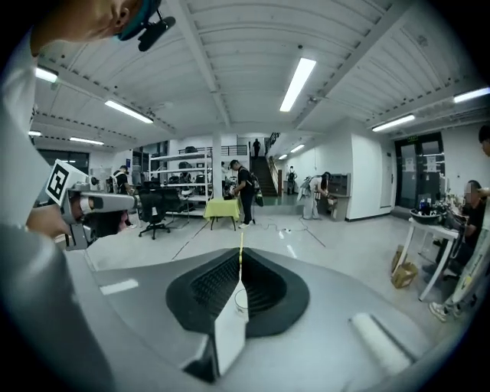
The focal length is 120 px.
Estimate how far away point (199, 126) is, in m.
3.439
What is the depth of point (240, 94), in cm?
204.0
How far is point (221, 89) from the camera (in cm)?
184.4
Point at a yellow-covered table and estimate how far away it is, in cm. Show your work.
Pixel: (221, 208)
Edge pixels: (204, 213), (239, 214)
Apparent span = √((239 − 204)² + (214 − 213)²) = 35 px
Actual span ≈ 77.0 cm
Depth = focal length × actual span ÷ apparent span = 120 × 77.0 ÷ 35 = 264.0 cm
